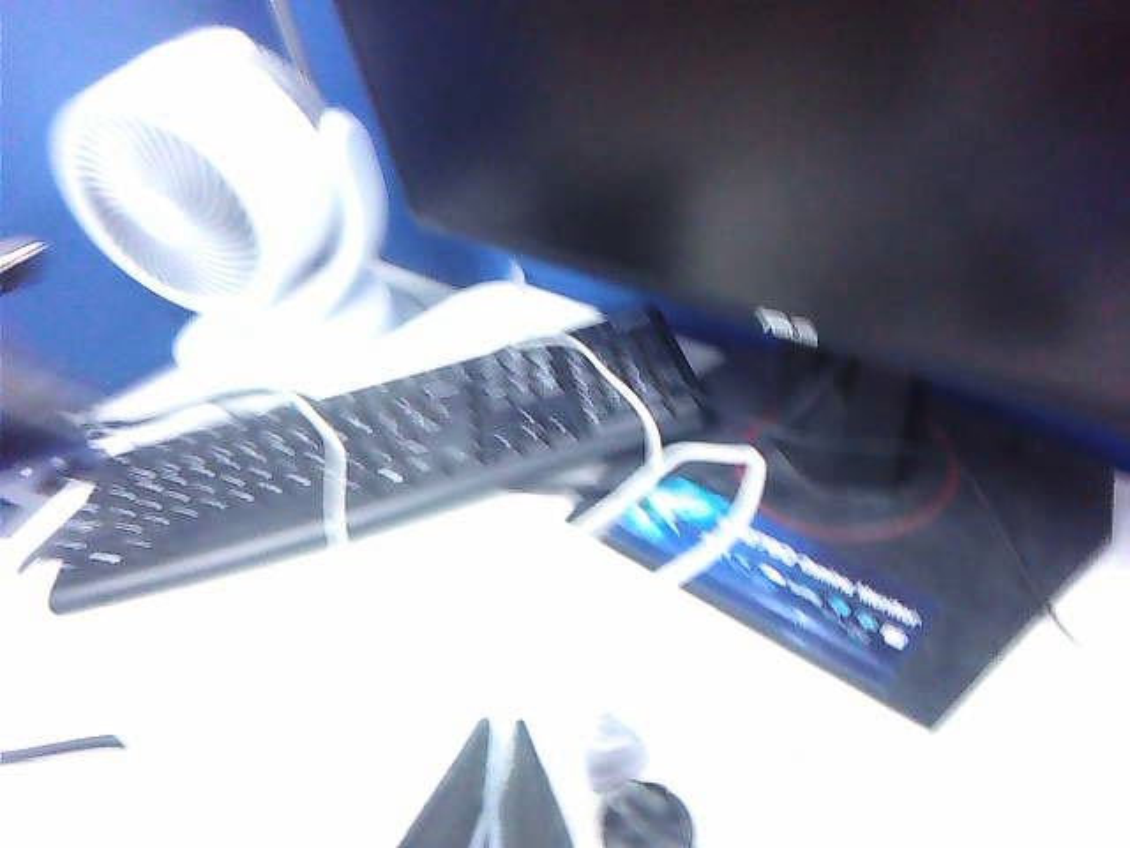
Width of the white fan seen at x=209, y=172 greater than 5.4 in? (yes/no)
yes
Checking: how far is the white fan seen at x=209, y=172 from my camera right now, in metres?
roughly 0.646 m
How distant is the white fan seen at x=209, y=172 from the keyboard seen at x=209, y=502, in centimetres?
roughly 28.1 cm
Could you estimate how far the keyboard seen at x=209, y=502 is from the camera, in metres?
roughly 0.536 m
